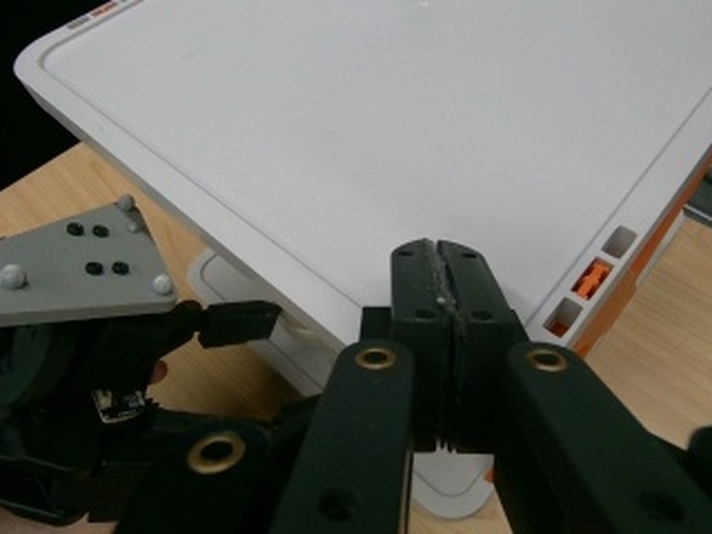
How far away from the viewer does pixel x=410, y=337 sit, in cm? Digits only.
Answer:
7.4
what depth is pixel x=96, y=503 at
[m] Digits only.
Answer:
0.159
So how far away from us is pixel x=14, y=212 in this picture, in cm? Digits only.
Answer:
40.9
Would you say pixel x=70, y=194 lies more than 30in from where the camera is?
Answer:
no
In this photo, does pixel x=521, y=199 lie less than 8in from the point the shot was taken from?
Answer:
yes
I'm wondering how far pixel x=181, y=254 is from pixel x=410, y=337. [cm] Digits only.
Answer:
31.2
